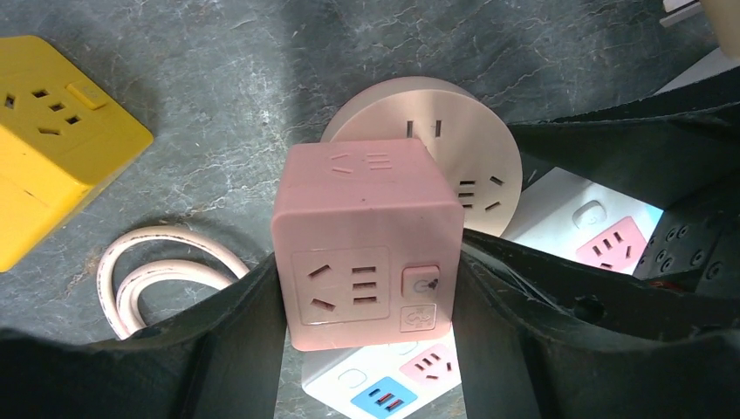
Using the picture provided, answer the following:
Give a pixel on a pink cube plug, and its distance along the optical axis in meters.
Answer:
(366,236), 0.114 meters

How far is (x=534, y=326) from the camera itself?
0.08m

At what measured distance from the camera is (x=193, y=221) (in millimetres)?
206

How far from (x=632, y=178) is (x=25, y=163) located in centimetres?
22.7

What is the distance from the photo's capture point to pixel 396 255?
11.9cm

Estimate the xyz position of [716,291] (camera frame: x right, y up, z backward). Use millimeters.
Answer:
(98, -23, -108)

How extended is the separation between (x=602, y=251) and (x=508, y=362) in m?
0.15

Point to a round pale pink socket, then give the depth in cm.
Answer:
(476, 158), 17.0 cm

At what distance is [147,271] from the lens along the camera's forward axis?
213 mm

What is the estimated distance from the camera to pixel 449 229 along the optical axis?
116 mm

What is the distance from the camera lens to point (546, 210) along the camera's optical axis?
192 millimetres

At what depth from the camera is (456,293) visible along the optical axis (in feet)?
0.44

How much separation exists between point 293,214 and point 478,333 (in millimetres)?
63

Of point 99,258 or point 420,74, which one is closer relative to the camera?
point 420,74

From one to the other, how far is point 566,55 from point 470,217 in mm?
92

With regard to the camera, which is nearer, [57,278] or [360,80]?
[360,80]

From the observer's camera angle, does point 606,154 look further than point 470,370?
Yes

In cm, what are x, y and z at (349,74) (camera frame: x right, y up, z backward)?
(-1.2, 6.4, -17.7)

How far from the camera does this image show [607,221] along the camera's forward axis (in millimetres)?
195
